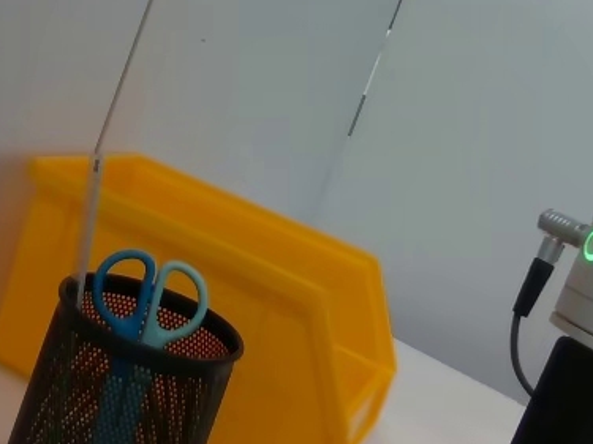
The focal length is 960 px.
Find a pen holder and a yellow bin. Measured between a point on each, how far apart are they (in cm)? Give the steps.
Pen holder: pixel (109, 397), depth: about 37.3 cm
Yellow bin: pixel (299, 293), depth: about 48.1 cm
Gap across the image: about 8.3 cm
Depth gap = 48.1 - 37.3 = 10.8 cm
Straight-line distance = sqrt(gap across the image^2 + depth gap^2) = sqrt(8.3^2 + 10.8^2) = 13.6 cm
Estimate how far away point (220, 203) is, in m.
0.632
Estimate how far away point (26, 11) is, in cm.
52.9
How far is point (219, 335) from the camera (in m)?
0.430
